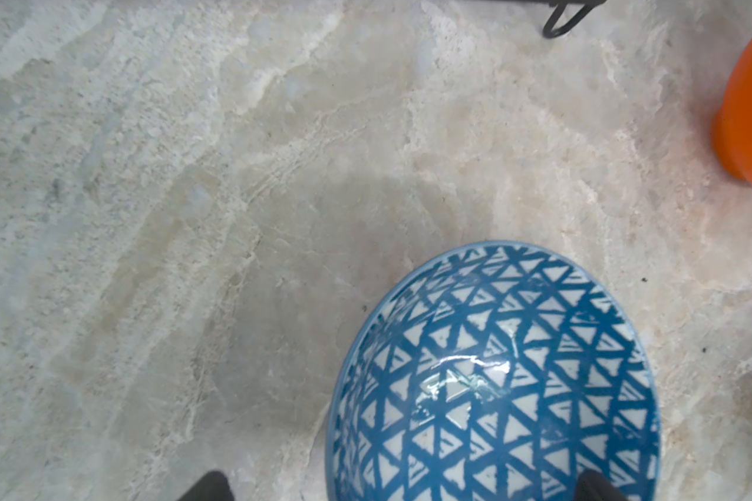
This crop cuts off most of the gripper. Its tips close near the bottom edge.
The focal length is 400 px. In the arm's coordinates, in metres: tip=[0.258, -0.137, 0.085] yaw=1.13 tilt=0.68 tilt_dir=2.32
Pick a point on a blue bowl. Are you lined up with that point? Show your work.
Blue bowl: at (488, 391)
Spot straight below the gripper: (363, 445)
Error right in the image ≈ 0.058 m
Error up in the image ≈ 0.012 m
Image right, in the arm's axes = (cos(yaw), sin(yaw)) = (cos(1.13), sin(1.13)) = (0.427, 0.904)
Image up, in the arm's axes = (-sin(yaw), cos(yaw)) = (-0.904, 0.427)
Move = error right × image right + error up × image up = 0.058 × (0.427, 0.904) + 0.012 × (-0.904, 0.427) = (0.014, 0.058) m
Goal = tip + move = (0.258, -0.137) + (0.014, 0.058) = (0.272, -0.079) m
Length of the move = √(0.014² + 0.058²) = 0.060 m
Lined up (within 0.02 m)? 0.060 ≥ 0.02, so no
